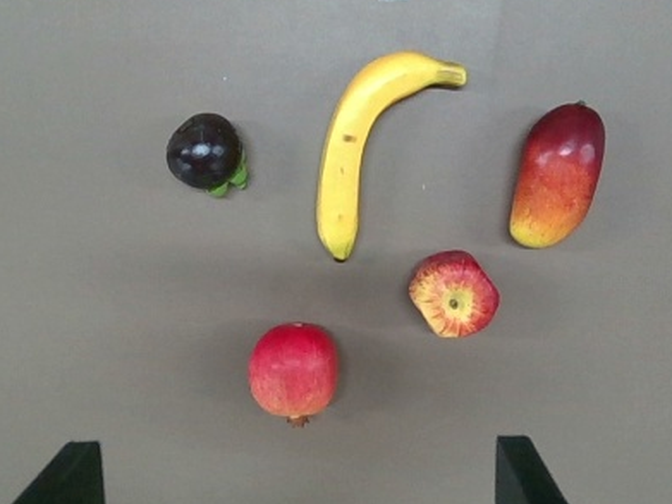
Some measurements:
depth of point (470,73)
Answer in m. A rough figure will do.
0.55 m
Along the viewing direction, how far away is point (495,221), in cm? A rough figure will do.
58 cm
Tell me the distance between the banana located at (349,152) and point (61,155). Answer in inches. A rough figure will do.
10 in
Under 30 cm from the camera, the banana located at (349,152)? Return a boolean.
False
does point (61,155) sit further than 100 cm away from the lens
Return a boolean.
False
